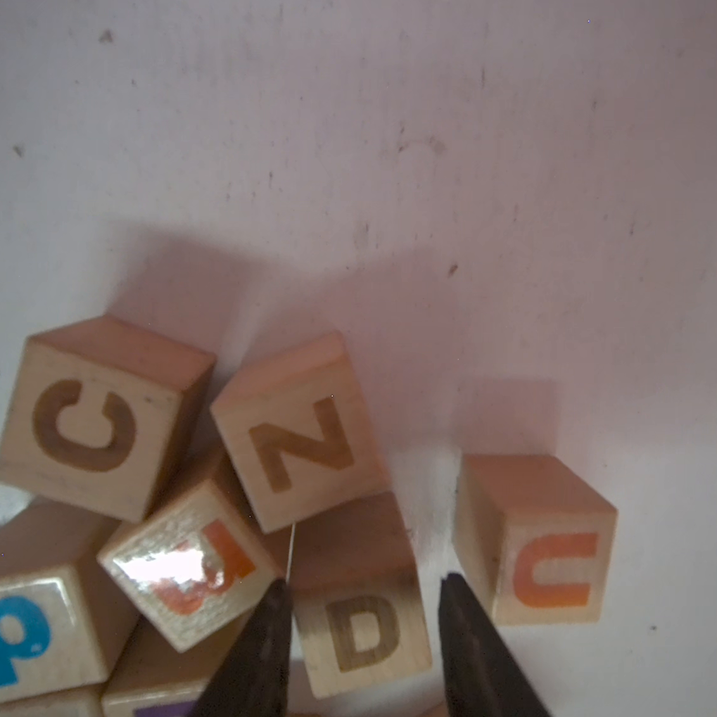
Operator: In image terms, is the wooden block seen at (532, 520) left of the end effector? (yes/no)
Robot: No
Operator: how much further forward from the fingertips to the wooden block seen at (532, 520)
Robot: 1.0 centimetres
